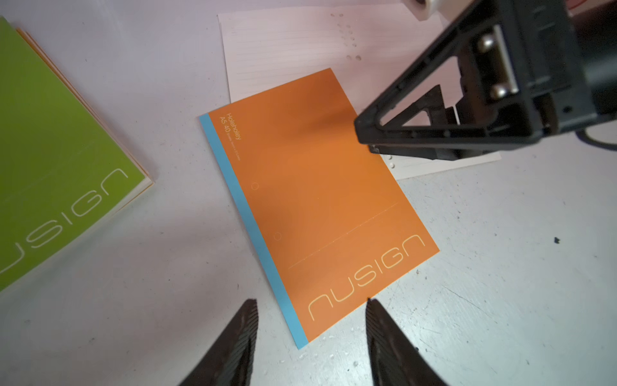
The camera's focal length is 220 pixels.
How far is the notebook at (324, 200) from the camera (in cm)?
21.6
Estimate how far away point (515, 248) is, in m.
0.228
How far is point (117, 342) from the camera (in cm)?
15.5
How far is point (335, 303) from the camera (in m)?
0.184
